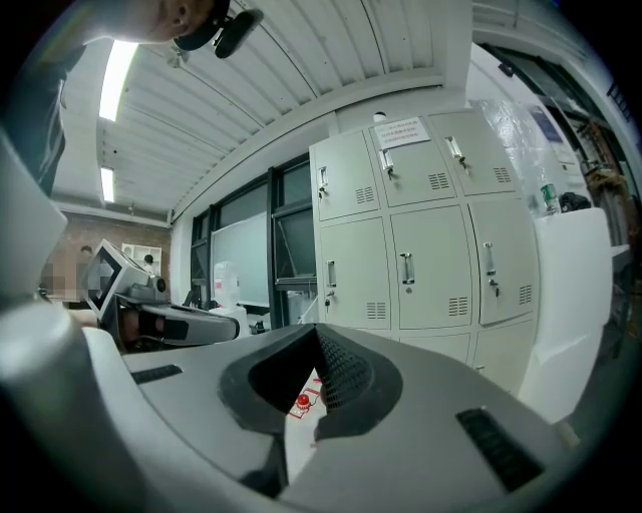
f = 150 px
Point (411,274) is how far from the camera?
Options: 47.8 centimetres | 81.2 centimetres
47.8 centimetres
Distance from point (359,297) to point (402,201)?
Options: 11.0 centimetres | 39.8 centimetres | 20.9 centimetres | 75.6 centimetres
39.8 centimetres
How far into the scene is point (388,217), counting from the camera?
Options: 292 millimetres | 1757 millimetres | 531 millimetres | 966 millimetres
531 millimetres
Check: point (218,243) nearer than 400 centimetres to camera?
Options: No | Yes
Yes
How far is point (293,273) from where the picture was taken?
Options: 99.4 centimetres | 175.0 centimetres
175.0 centimetres
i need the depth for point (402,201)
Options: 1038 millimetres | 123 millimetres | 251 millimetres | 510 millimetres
510 millimetres
